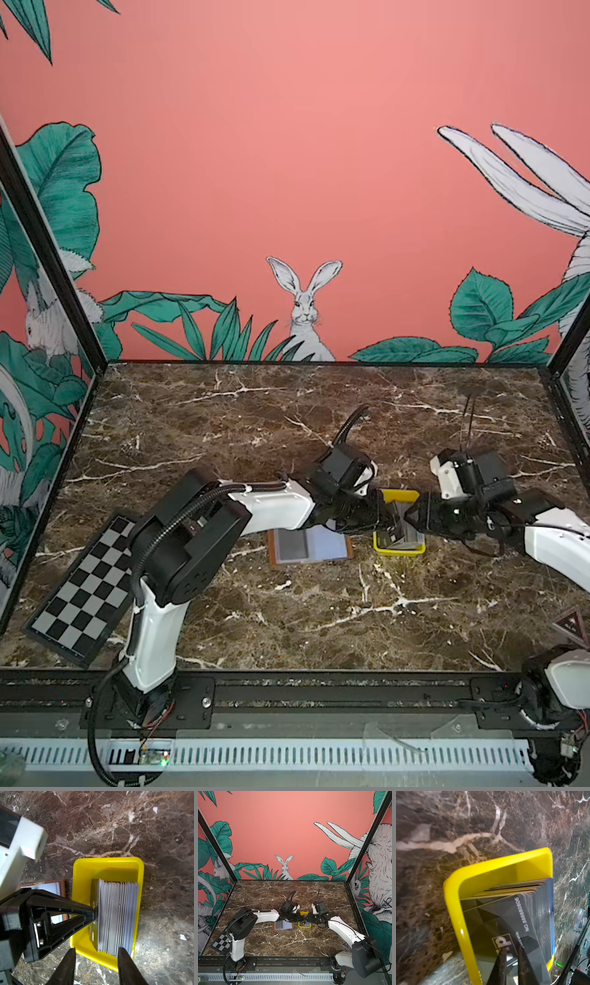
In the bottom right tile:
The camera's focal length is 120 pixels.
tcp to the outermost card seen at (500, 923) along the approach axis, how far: 0.007 m
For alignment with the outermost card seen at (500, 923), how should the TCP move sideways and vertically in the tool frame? left by 0.007 m and up by 0.024 m
